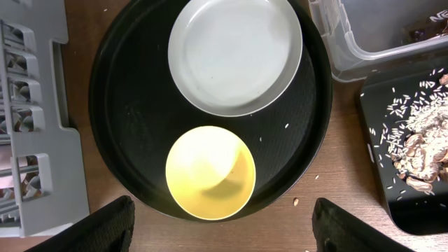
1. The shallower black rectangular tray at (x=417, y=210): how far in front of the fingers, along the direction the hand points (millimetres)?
138 mm
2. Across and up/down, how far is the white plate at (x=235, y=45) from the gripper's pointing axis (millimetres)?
right 17 mm, then up 41 mm
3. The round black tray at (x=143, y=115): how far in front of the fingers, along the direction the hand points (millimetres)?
264 mm
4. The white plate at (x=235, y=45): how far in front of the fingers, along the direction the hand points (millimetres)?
272 mm
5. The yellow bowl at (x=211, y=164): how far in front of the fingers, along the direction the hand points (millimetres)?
202 mm
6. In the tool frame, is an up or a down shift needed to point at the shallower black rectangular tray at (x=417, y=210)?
down
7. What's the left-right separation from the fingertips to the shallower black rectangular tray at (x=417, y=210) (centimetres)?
right 23.9 cm
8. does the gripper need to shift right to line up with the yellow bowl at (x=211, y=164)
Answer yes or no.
no
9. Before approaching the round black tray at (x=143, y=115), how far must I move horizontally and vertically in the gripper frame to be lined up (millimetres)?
left 127 mm, then down 65 mm
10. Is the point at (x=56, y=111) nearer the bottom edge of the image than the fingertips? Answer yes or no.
no
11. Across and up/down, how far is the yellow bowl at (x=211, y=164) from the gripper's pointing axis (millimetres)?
left 17 mm, then down 116 mm
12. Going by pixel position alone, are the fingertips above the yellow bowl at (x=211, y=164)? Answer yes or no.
no
